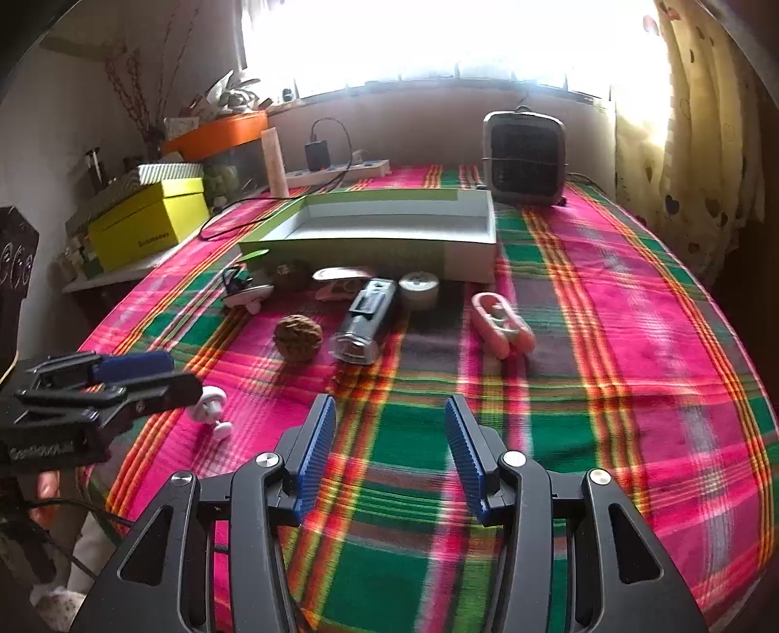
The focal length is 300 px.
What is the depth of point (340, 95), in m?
0.587
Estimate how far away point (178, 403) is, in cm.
11.9
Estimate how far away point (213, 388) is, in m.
0.149
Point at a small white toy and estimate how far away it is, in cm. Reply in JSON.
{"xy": [248, 291], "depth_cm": 21.3}
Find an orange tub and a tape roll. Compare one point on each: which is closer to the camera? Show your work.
Orange tub: at (219, 133), depth ≈ 49.6 cm
Tape roll: at (417, 289), depth ≈ 20.0 cm
Compare the depths: 20.0 < 49.6
Closer to the camera: tape roll
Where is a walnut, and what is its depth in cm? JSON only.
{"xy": [297, 337], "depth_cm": 17.3}
